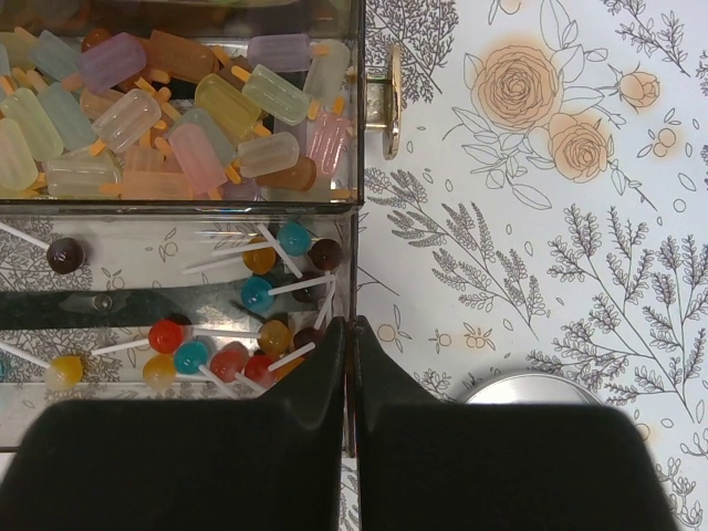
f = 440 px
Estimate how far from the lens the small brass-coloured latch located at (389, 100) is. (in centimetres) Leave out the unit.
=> 16
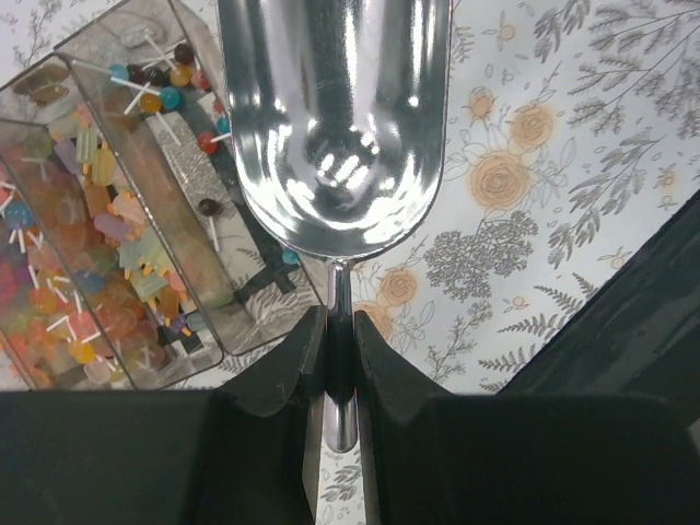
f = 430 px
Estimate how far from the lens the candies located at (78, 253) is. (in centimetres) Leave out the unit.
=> 34
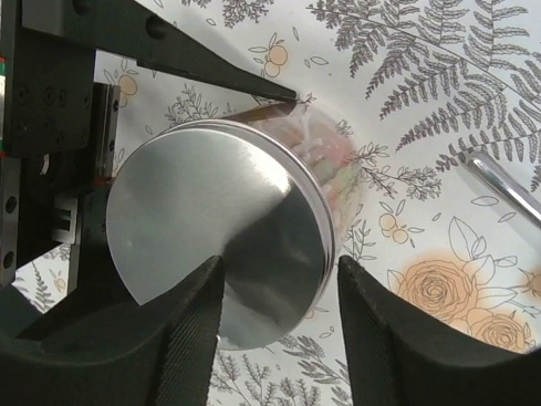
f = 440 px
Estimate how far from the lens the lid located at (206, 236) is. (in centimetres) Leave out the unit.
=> 15
